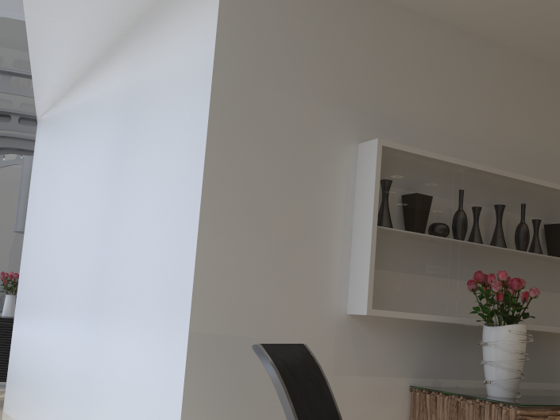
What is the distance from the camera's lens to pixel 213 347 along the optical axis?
328 cm

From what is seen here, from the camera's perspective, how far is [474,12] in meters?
4.11

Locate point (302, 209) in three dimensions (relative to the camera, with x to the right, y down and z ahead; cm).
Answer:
(11, 0, 361)

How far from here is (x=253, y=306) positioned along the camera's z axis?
3.41m

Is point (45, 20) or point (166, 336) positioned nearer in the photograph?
point (166, 336)

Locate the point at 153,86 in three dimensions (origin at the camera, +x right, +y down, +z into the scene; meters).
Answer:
(-0.74, -0.72, 4.17)

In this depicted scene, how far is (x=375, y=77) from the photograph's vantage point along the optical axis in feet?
12.9

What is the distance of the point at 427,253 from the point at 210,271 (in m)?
1.23

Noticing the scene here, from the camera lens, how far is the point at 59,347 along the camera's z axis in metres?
5.20

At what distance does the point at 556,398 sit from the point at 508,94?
1902 mm

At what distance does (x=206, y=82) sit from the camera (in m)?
3.48

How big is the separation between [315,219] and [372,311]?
55 centimetres

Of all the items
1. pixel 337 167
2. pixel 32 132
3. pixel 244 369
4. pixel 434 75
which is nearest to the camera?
pixel 244 369

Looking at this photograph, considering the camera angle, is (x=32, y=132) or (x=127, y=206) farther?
(x=32, y=132)

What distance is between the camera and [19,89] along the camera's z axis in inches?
271

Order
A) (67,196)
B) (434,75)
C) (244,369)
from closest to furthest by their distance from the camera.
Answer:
(244,369) < (434,75) < (67,196)

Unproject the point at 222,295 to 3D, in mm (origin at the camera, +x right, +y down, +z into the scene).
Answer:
(-272, 409, 3337)

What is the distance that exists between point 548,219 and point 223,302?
2.19m

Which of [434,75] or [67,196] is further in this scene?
[67,196]

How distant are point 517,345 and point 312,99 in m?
1.64

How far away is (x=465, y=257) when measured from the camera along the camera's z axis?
3.93m

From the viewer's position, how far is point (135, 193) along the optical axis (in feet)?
13.7

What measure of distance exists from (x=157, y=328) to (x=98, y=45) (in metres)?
2.43
